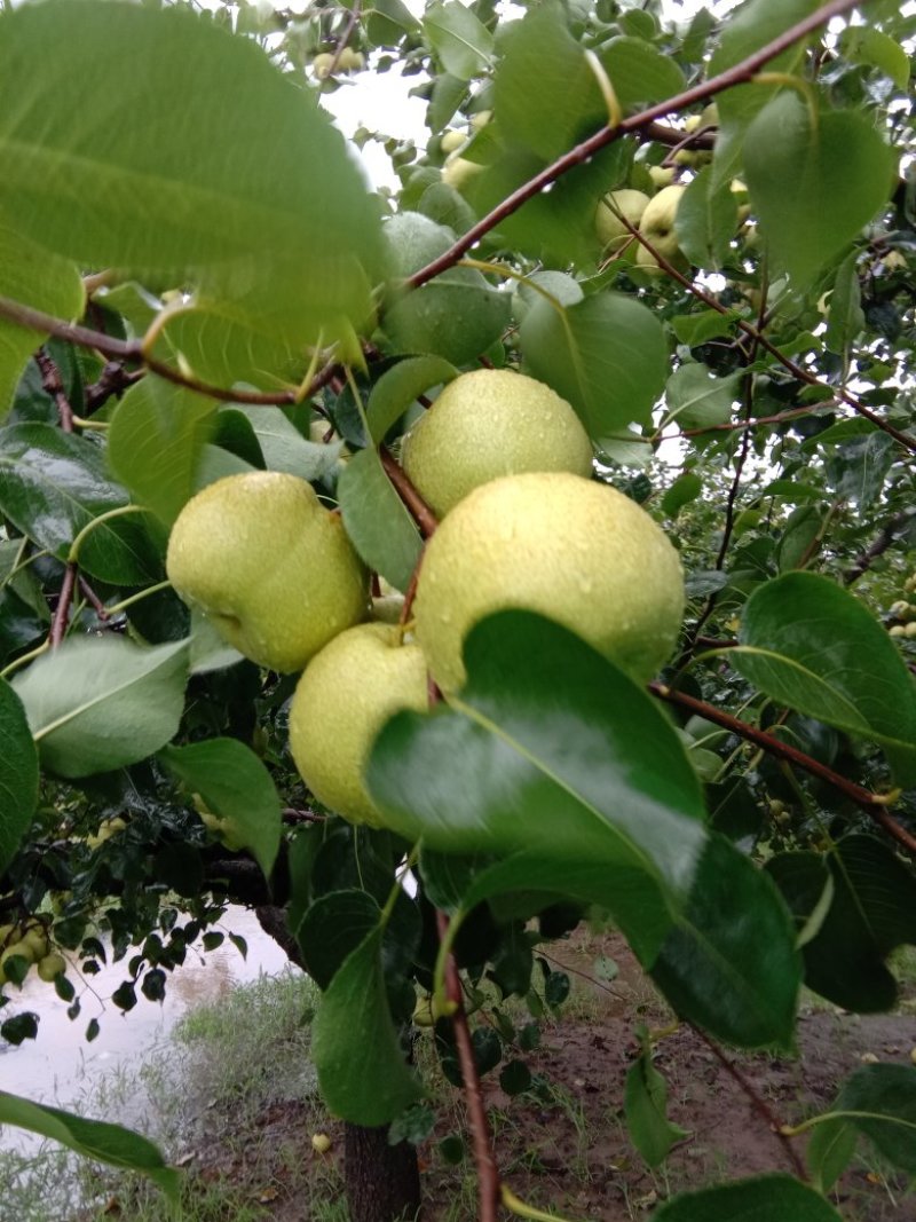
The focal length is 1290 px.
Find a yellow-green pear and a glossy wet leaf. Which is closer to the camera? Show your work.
Yellow-green pear: pixel (551, 572), depth ≈ 36.8 cm
Glossy wet leaf: pixel (103, 703), depth ≈ 46.1 cm
Compare the depths: 36.8 < 46.1
Answer: yellow-green pear
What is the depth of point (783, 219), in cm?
46.2
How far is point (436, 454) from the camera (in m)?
0.450
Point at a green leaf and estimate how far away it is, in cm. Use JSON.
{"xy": [549, 778], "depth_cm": 30.4}
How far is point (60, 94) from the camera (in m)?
0.280
